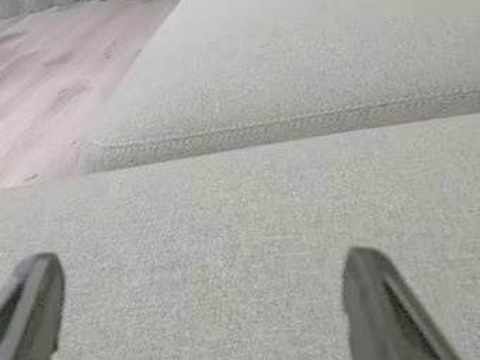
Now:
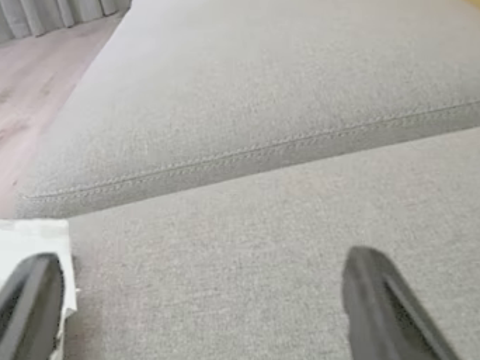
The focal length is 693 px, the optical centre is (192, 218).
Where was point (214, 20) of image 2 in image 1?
out of view
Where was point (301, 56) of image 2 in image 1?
[378, 25]
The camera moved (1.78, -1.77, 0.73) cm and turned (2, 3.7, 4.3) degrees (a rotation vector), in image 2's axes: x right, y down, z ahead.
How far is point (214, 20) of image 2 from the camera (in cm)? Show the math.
Same point in image 1: out of view, so can't triangulate
Depth by eye ≈ 99.6 cm
